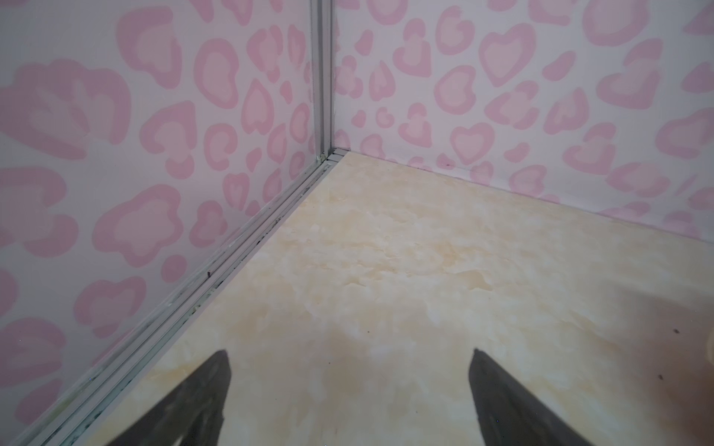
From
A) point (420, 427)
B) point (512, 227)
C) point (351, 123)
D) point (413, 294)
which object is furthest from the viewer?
point (351, 123)

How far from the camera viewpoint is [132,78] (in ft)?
0.751

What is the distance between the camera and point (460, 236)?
358 millimetres

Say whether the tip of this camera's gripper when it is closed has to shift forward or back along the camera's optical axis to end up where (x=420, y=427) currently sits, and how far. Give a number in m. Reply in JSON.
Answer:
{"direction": "forward", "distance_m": 0.105}

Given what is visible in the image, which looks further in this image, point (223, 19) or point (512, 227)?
point (512, 227)

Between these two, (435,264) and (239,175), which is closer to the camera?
(435,264)

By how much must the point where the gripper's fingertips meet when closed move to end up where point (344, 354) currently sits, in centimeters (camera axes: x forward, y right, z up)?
(14.2, -0.3, -6.5)

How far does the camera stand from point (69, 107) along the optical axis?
0.196 meters

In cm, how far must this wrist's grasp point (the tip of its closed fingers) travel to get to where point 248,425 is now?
15.9

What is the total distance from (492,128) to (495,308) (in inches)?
11.89

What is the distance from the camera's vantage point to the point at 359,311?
268 mm

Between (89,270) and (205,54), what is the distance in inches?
9.45

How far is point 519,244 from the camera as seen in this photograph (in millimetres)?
351

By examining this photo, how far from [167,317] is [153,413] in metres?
0.283

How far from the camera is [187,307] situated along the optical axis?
288mm

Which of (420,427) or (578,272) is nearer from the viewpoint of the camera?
(420,427)

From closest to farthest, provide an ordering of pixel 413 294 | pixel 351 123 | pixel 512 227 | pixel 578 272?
pixel 413 294, pixel 578 272, pixel 512 227, pixel 351 123

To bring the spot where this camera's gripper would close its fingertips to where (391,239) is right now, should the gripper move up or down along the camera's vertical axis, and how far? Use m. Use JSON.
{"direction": "up", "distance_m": 0.029}

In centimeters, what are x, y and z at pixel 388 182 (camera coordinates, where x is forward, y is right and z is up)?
(45.1, 7.2, 6.8)

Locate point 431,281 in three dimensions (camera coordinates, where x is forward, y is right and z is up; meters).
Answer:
(0.299, 0.100, -0.066)

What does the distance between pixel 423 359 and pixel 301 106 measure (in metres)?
0.437

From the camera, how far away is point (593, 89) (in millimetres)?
358

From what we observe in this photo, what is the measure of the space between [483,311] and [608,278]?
186 millimetres

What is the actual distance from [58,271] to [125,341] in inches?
4.05

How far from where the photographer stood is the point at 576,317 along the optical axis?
27.4 cm

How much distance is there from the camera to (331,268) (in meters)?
0.307

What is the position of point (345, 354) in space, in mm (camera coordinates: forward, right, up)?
(236, -2, -116)
